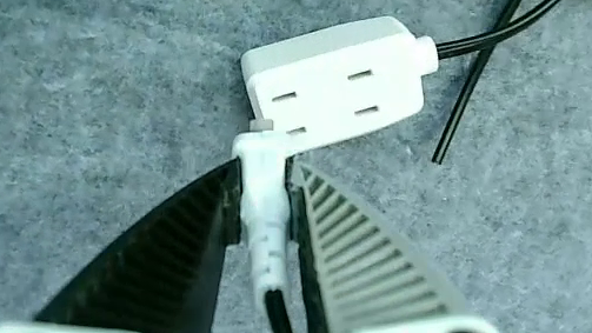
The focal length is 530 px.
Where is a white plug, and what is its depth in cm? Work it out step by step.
Pixel: (336, 84)
Endpoints: (253, 107), (437, 55)
Span in pixels = sqrt((437 - 253)**2 + (107 - 55)**2) = 191 px
Actual span ~ 5.8 cm
Depth = focal length * actual span / span in pixels = 530 * 5.8 / 191 = 16.1 cm
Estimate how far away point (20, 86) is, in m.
0.153
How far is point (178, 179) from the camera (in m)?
0.171
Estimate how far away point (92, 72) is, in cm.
15.6
